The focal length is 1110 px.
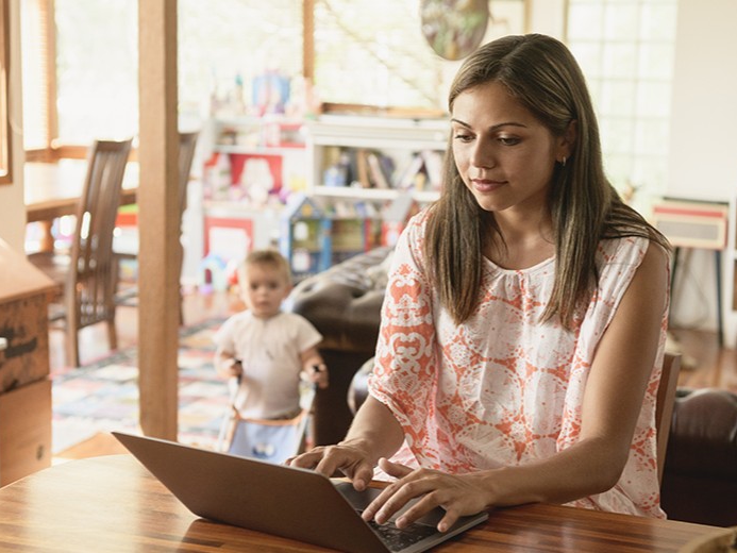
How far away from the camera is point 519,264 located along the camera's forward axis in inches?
69.7

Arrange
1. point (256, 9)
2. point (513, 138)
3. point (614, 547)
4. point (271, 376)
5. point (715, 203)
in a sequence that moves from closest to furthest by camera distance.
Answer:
point (614, 547), point (513, 138), point (271, 376), point (715, 203), point (256, 9)

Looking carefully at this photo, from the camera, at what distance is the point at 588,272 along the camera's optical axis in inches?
66.4

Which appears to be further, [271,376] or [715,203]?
[715,203]

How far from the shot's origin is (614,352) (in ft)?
5.35

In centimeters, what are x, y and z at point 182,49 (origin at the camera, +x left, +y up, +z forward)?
(136, 166, 808)

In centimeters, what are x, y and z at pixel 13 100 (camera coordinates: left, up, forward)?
(129, 64, 400)

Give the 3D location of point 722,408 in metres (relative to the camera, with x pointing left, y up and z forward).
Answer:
(-0.83, -0.31, 2.60)

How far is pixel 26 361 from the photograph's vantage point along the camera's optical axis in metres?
3.60

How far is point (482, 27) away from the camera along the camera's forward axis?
293 inches

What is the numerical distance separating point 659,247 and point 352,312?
6.88 feet

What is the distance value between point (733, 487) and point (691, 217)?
4.23 metres

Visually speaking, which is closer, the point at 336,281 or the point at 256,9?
the point at 336,281

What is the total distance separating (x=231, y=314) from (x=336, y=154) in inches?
60.9

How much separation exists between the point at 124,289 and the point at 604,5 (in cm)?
365

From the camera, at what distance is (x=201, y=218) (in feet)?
26.6

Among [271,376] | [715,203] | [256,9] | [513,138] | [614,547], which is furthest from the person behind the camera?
[256,9]

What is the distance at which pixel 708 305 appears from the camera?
709 centimetres

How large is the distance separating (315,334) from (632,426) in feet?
6.80

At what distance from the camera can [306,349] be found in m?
3.60

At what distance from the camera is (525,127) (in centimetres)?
165

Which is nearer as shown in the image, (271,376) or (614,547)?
(614,547)

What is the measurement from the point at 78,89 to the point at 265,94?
1397mm
